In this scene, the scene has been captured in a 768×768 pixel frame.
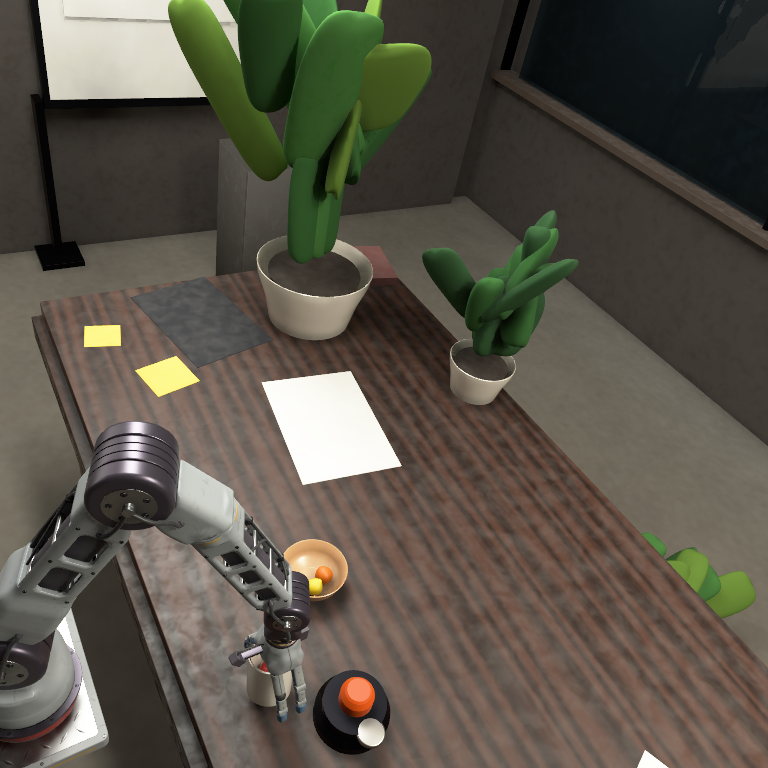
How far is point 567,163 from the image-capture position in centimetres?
418.1

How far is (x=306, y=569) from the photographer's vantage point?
159.8cm

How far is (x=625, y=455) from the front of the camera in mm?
3241

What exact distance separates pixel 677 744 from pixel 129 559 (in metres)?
1.242

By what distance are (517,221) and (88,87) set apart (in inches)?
105.35

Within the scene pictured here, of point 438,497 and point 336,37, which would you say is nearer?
point 336,37

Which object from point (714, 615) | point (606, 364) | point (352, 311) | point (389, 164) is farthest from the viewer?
point (389, 164)

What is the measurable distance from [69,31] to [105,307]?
1576 mm

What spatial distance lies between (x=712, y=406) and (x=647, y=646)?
2368 millimetres

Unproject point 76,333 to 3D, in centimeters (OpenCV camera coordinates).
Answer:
(-90.5, -14.9, 207.1)

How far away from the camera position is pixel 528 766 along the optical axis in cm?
136.2

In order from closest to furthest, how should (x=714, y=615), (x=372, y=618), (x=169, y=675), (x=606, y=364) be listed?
(x=169, y=675) < (x=372, y=618) < (x=714, y=615) < (x=606, y=364)

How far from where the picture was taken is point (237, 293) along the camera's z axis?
7.763ft

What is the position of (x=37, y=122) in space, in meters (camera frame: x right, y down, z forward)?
(-1.546, -1.167, 3.139)

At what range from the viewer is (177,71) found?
332.8 cm

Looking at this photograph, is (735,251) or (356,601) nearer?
(356,601)

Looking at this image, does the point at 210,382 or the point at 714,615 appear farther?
the point at 210,382

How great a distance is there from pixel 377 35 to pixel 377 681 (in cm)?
140.5

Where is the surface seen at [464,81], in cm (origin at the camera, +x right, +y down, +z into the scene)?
(49.3, -185.4, 430.9)

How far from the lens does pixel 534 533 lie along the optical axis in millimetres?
1807

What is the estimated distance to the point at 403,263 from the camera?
4184mm

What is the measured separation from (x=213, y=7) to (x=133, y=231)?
4.036 feet

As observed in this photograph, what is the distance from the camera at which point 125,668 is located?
211.0cm
